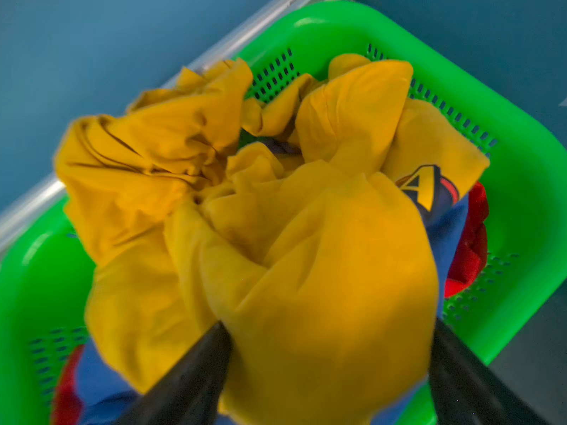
By how much should the gripper move forward to bring its tips level with the green perforated plastic basket seen at (x=539, y=220)?
(A) 3.8 cm
(B) 6.1 cm
B
For a straight-on approach to the green perforated plastic basket seen at (x=539, y=220), what lateral and vertical repositioning does the gripper need first?
(A) 13.6 cm to the left and 1.2 cm up
(B) 13.6 cm to the right and 1.2 cm up
B
